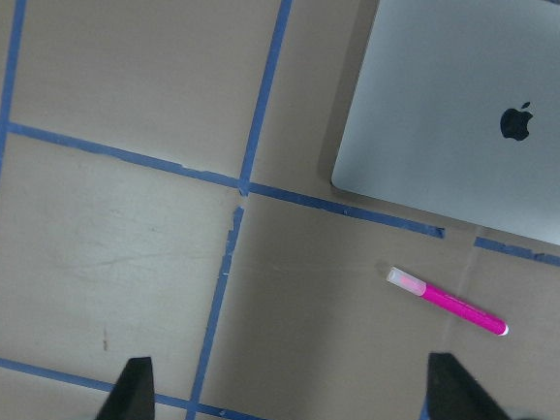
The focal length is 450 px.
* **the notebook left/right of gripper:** Right
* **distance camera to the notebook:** 42.6 centimeters
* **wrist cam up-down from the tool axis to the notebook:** Up by 9.0 centimeters
